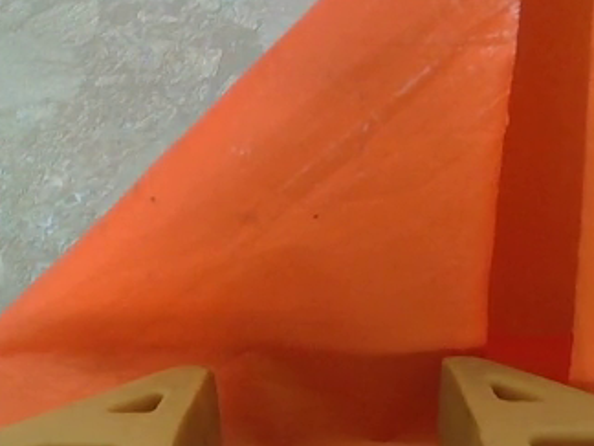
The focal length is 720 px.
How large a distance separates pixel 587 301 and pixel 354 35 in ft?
0.149

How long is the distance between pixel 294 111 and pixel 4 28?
0.276m

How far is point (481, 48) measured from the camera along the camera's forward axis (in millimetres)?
82

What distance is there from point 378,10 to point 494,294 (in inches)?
1.54

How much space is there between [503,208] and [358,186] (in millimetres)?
19

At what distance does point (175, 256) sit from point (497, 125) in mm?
42

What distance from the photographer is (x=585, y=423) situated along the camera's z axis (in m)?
0.075

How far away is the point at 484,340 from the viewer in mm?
95

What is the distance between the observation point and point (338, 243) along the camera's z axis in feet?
0.292

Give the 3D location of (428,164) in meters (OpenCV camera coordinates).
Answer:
(0.016, -0.007, 0.086)

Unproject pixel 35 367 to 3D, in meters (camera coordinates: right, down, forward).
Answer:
(-0.034, 0.019, 0.098)

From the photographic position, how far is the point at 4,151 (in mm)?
288

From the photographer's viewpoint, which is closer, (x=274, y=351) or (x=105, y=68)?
(x=274, y=351)

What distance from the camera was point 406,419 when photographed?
0.338 feet

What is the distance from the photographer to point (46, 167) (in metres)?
0.285

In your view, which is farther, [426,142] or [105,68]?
[105,68]

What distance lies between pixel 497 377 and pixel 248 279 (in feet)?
0.105

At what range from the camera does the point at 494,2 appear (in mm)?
81

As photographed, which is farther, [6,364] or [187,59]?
[187,59]

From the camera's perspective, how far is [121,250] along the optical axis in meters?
0.091

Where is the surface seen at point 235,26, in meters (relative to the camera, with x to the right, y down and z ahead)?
(-0.028, -0.090, 0.322)
